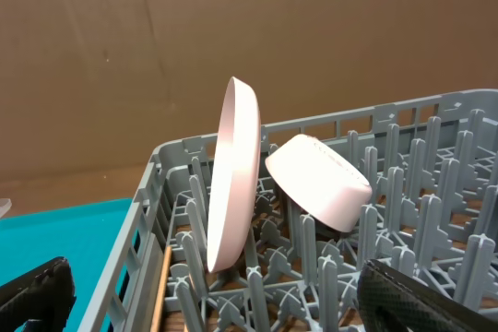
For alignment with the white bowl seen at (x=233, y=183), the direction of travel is right.
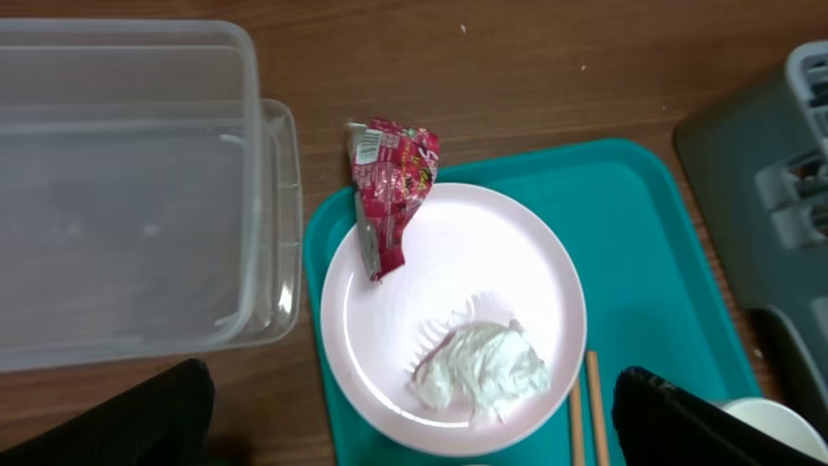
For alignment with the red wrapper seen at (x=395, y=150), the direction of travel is left.
